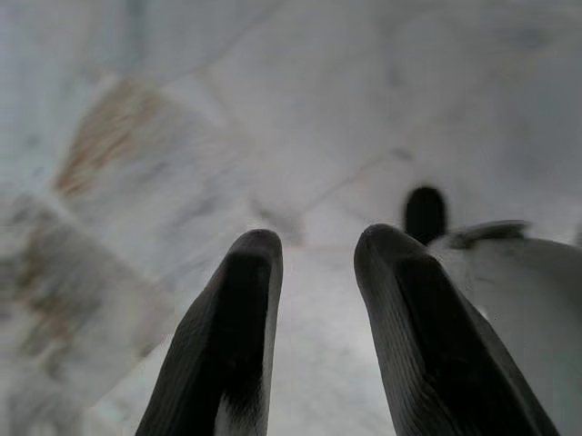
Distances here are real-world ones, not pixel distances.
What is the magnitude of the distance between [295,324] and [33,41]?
0.849 meters

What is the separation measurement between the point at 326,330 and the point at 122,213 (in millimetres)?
483

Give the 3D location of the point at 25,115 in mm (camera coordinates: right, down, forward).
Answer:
(-599, -225, 821)

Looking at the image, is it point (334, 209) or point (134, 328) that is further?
point (134, 328)

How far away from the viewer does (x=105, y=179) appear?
0.785 metres

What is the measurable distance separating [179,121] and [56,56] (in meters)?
0.346

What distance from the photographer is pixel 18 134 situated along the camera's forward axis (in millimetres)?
823

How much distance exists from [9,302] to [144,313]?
13.16 inches

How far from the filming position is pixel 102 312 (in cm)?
80.2

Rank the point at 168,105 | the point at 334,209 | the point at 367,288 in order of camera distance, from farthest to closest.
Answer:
the point at 168,105, the point at 334,209, the point at 367,288

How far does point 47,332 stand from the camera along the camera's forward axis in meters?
0.827

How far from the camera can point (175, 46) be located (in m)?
0.768

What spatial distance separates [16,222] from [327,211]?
0.703 metres

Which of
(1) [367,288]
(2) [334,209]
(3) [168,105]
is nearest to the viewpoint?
(1) [367,288]

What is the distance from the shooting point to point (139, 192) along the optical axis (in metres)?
0.767

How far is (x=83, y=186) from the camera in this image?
0.796 meters

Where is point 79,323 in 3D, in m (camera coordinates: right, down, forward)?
(-0.473, 0.236, 0.813)

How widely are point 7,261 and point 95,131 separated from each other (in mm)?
364

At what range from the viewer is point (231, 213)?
694 millimetres

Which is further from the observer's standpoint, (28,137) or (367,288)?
(28,137)

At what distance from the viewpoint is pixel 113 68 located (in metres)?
0.788

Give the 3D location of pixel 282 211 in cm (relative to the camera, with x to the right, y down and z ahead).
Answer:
(-2.1, -1.0, 66.7)

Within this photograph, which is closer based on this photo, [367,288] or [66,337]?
[367,288]
